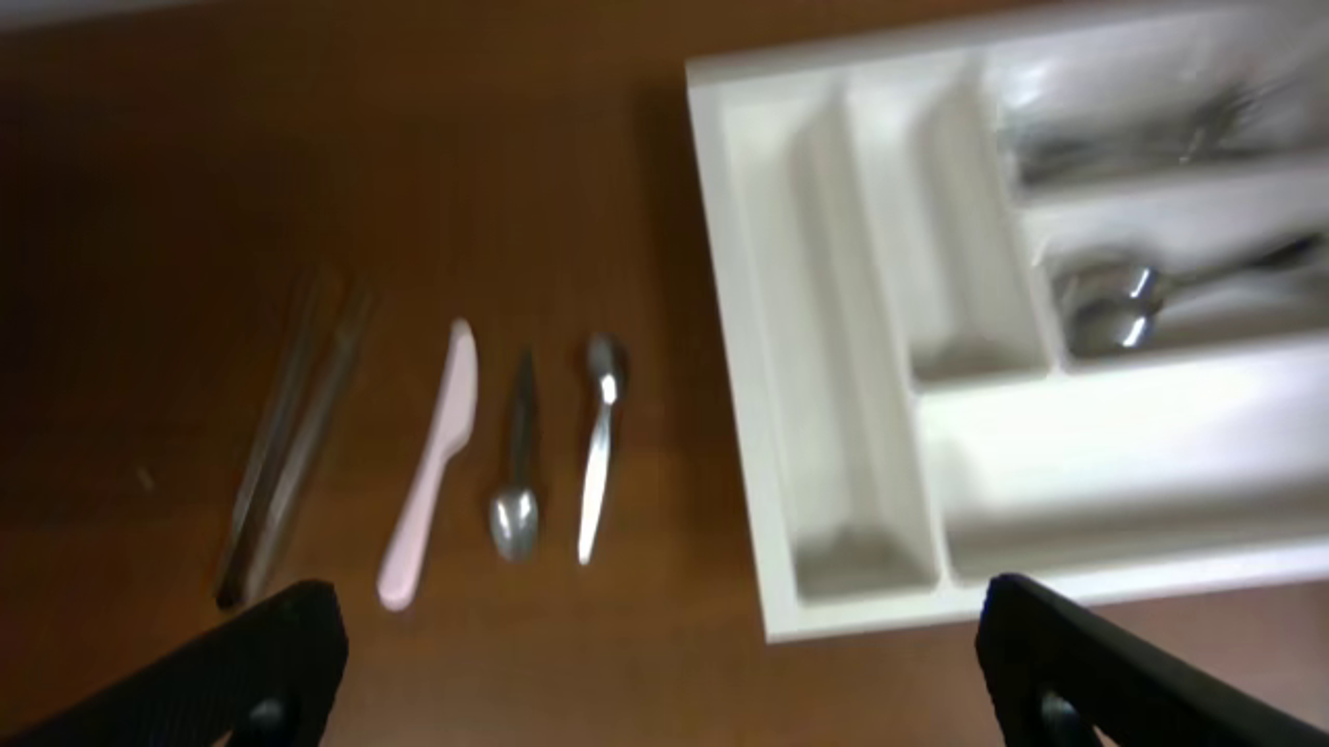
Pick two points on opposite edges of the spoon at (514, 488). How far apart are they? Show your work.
True span ≈ 11.0 cm
Edge pixels: (514, 380), (514, 559)
Span in pixels = 559 − 380 = 179 px
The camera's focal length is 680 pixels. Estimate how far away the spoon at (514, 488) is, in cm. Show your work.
Depth = focal length × true span / span in pixels = 680 × 11.0 / 179 = 41.8 cm
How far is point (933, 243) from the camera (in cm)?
43.0
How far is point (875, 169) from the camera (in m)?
0.445
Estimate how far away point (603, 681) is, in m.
0.381
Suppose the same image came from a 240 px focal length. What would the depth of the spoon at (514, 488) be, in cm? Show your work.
Depth = focal length × true span / span in pixels = 240 × 11.0 / 179 = 14.7 cm
